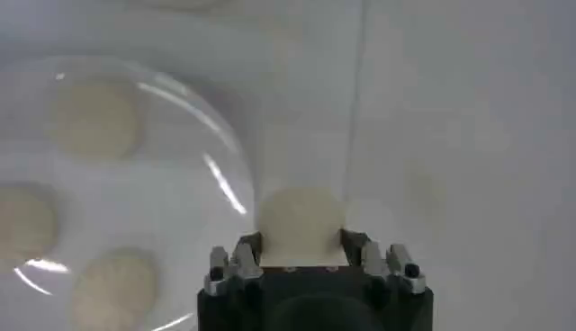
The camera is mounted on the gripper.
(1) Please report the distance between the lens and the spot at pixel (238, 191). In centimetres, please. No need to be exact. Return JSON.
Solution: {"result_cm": 37}
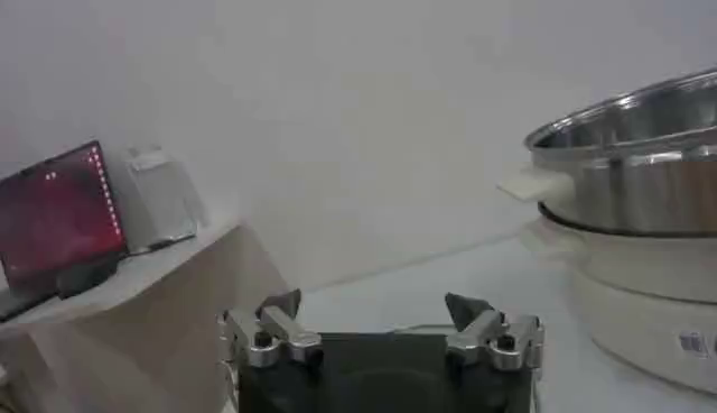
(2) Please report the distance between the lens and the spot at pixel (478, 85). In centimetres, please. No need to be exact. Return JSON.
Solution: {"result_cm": 66}
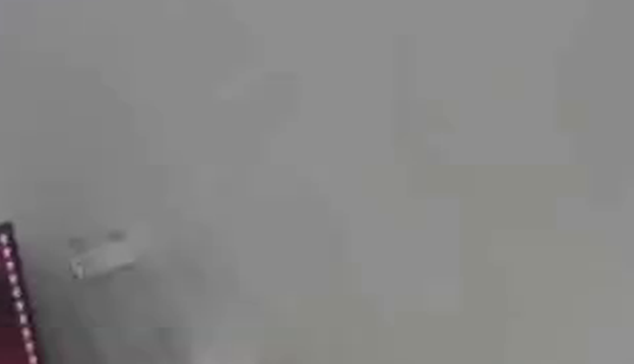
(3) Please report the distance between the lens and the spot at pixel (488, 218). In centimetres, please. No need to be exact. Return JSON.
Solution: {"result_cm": 70}
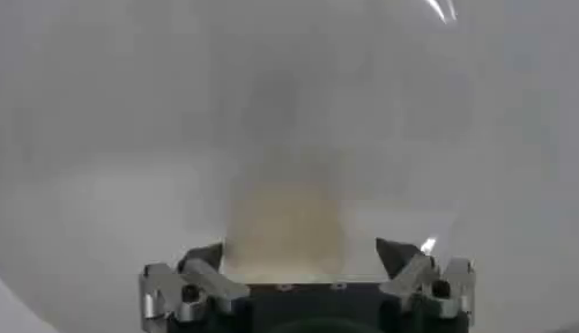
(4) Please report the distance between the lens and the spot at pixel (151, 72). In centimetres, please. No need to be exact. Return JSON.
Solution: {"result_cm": 22}
